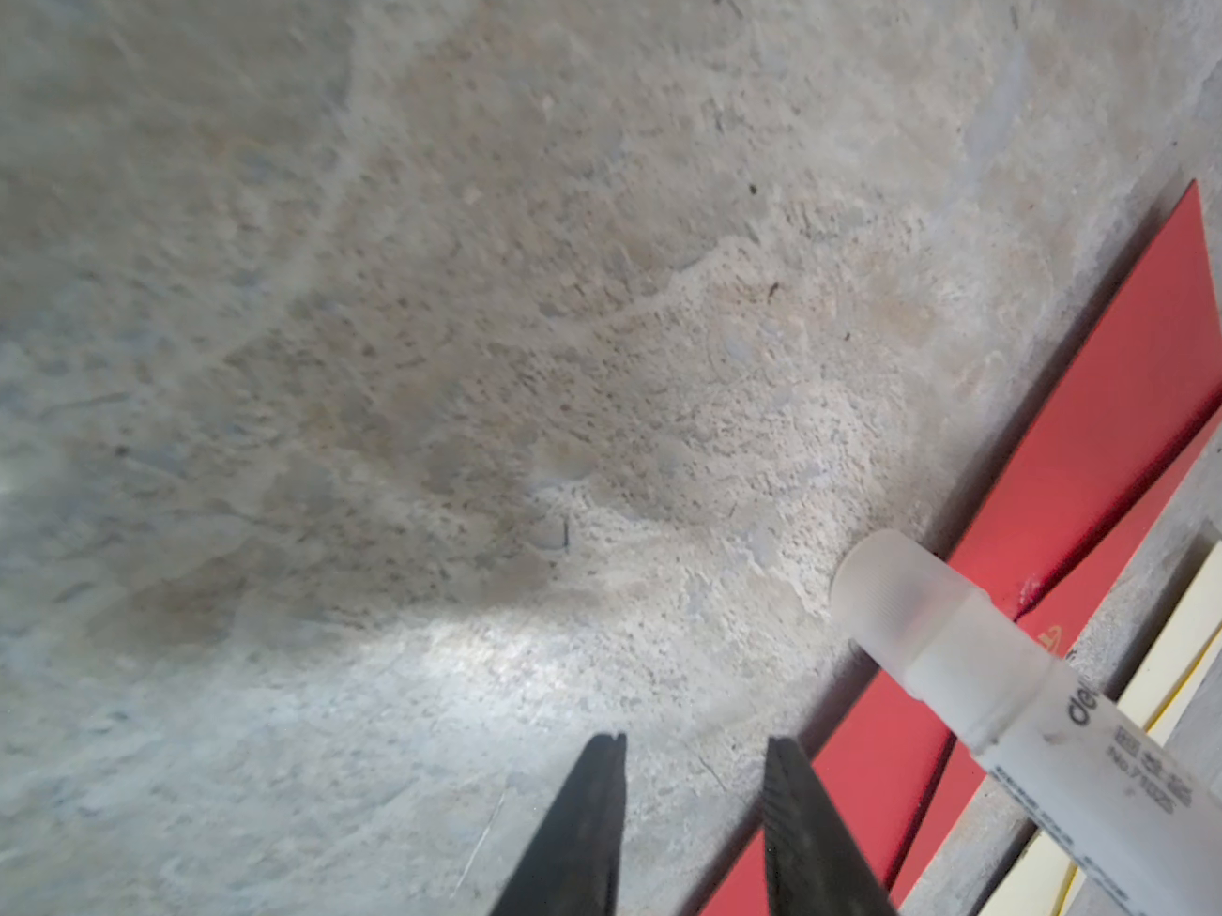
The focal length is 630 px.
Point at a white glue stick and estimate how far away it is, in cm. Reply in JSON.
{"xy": [1155, 840], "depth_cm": 10.2}
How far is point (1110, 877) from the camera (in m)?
0.106
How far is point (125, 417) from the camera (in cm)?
7.0
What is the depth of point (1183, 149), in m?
0.156
